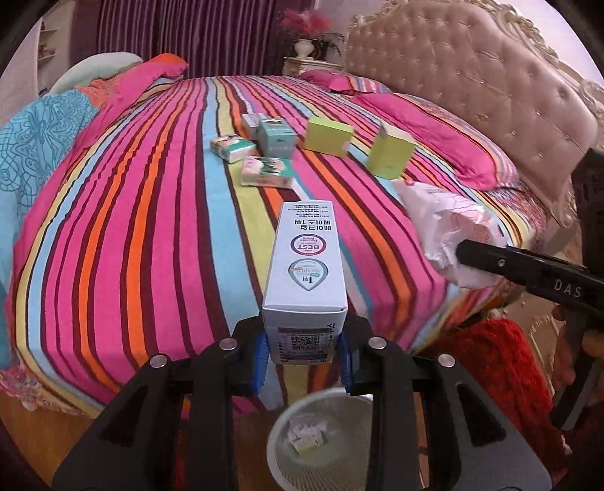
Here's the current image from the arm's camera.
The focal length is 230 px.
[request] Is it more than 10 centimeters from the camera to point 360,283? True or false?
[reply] True
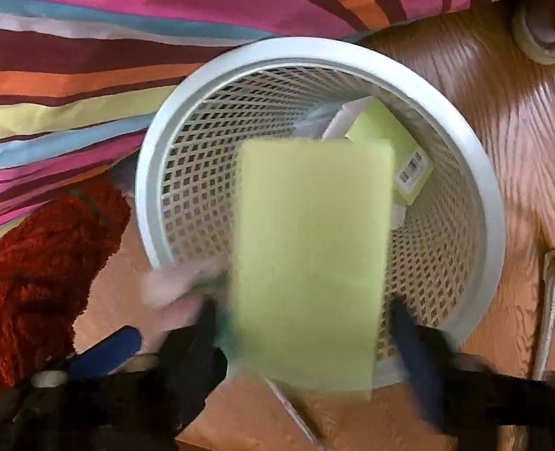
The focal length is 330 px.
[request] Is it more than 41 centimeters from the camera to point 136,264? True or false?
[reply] True
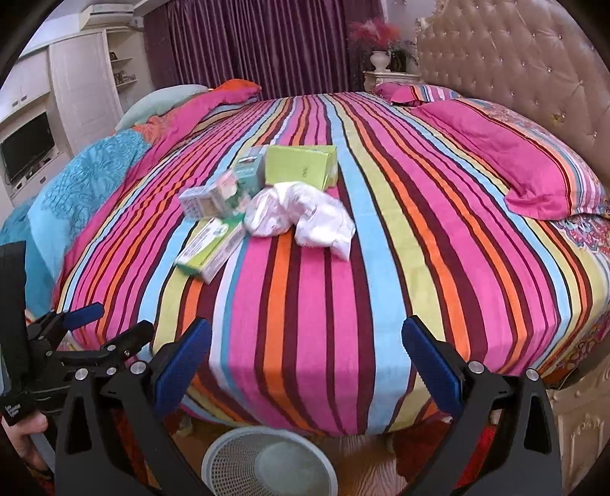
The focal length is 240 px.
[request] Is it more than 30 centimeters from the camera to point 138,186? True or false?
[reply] True
